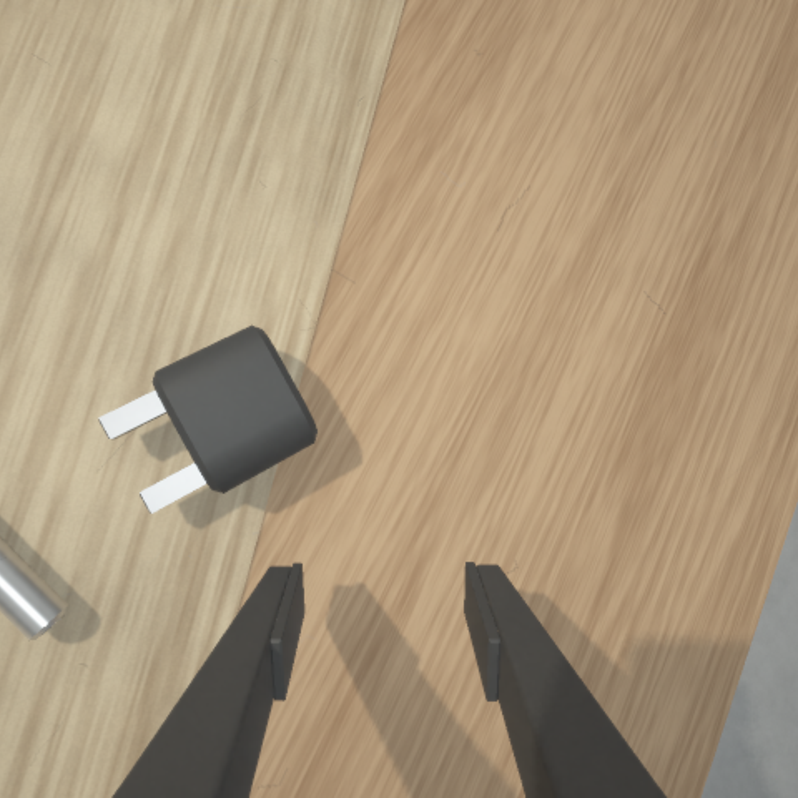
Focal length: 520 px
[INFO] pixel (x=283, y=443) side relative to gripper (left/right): left
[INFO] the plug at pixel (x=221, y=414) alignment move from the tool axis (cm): left 4.1; up 4.3
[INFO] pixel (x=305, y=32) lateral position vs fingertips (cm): left 2.7
